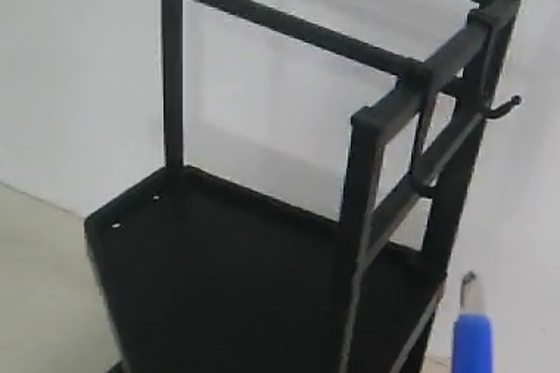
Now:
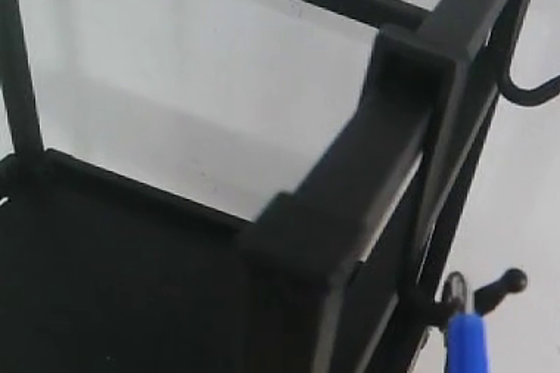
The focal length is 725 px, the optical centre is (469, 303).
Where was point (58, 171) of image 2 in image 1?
[192, 180]
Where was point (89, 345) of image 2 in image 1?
[217, 281]
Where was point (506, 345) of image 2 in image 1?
[504, 327]
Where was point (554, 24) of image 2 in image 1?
[530, 83]
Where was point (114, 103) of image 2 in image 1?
[224, 142]
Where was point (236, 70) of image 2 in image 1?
[314, 116]
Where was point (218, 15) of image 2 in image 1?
[304, 79]
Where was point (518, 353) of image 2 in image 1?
[513, 333]
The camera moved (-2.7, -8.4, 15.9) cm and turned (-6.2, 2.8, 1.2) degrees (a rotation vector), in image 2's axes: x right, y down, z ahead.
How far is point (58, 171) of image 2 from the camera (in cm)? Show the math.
Same point in image 1: (192, 180)
Lens distortion: small
Corrected for the turn = (192, 180) rotated by (6.2, -2.8, -1.2) degrees = (140, 101)
Shift in x = 140 - 58 = 82 px
Pixels from centre = 140 - 469 = -329 px
Depth = (focal length × move right - pixels from centre × move ahead) / shift = (725 × (-2.7) - (-329) × 15.9) / 82 = (-1957.5 - (-5231.1)) / 82 = 3273.6 / 82 = 39.9 cm
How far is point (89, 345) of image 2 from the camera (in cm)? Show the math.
Same point in image 1: (217, 281)
Lens distortion: small
Corrected for the turn = (217, 281) rotated by (6.2, -2.8, -1.2) degrees = (173, 207)
Shift in y = 207 - 345 = -138 px
Pixels from centre = 207 - 303 = -96 px
Depth = (focal length × move down - pixels from centre × move ahead) / shift = (725 × (-8.4) - (-96) × 15.9) / (-138) = (-6090 - (-1526.4)) / (-138) = -4563.6 / (-138) = 33.1 cm
